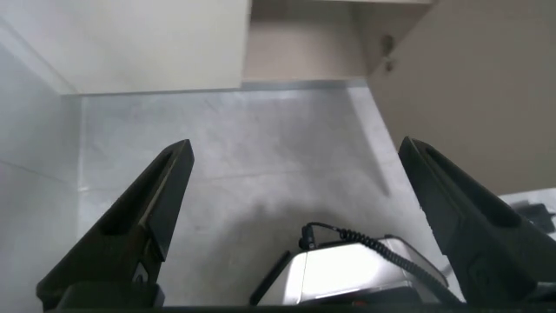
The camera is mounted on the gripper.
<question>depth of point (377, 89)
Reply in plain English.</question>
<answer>Looking through the camera, point (377, 89) is about 80.9 cm away.</answer>
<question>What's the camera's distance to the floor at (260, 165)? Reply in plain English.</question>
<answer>In this image, the depth of the floor at (260, 165) is roughly 84.0 cm.</answer>
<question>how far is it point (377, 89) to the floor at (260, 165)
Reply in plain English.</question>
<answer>The distance from point (377, 89) to the floor at (260, 165) is 40.1 cm.</answer>
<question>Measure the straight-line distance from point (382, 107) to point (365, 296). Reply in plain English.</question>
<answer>Going straight from point (382, 107) to point (365, 296) covers 49.8 cm.</answer>
